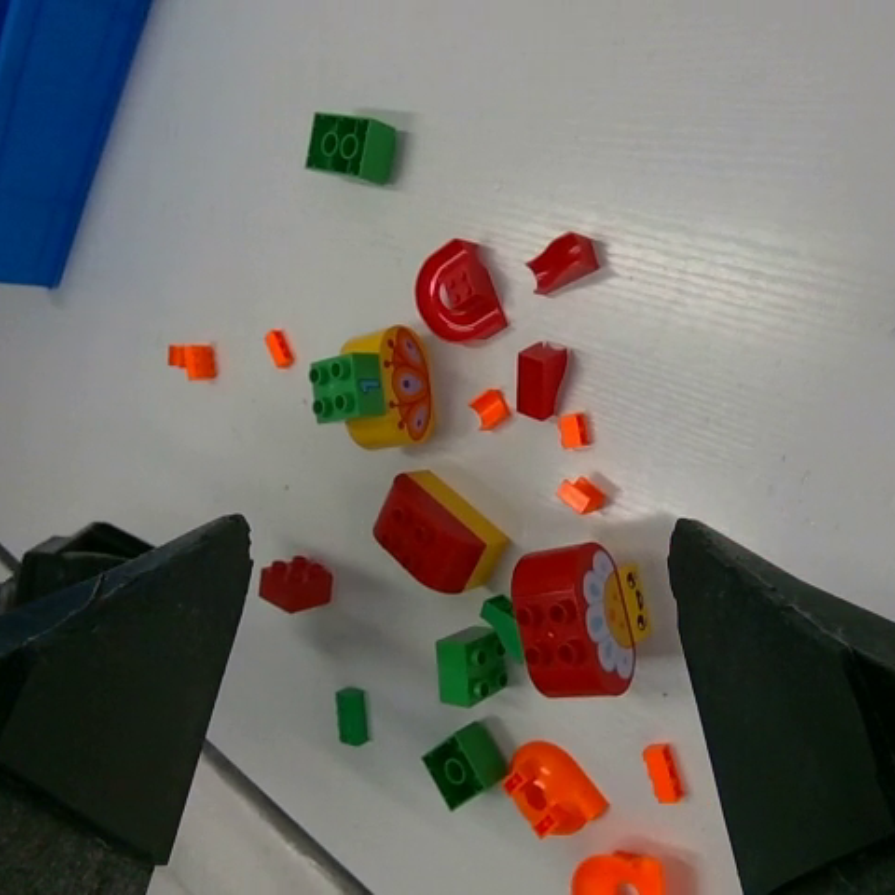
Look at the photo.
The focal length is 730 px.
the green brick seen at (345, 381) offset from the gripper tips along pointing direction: 17.1 centimeters.
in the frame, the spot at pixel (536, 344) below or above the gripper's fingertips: Above.
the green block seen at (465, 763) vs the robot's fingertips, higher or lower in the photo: Lower.
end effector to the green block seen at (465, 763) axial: 3.4 centimeters.
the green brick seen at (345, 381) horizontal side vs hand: Left.
